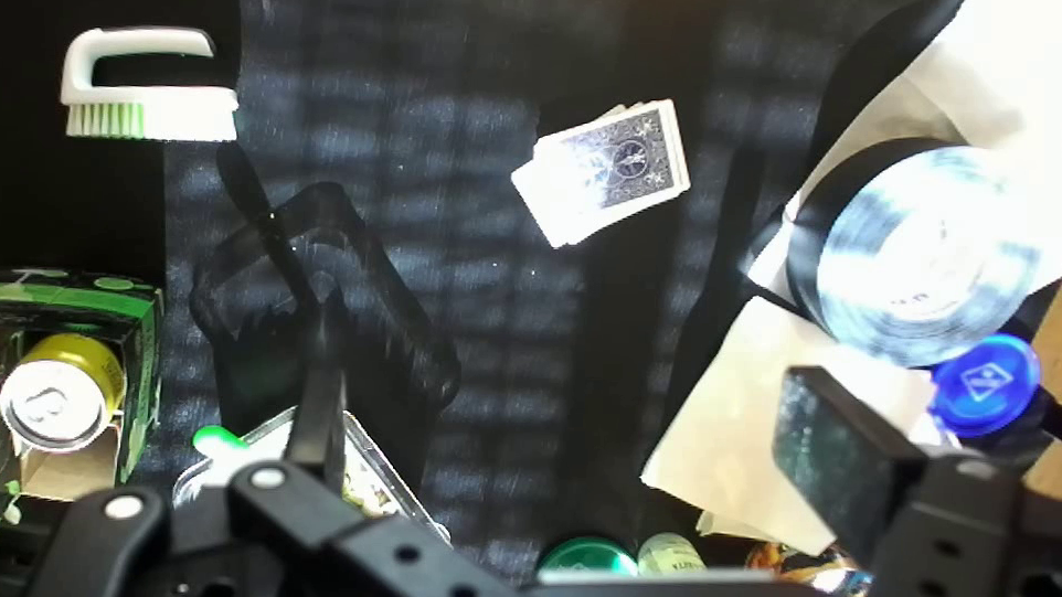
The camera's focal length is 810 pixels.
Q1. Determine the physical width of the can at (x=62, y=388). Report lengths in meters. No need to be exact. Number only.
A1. 0.06

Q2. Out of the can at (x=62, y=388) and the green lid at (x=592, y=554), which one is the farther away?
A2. green lid

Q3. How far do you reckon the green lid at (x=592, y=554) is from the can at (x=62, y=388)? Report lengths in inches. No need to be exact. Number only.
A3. 17

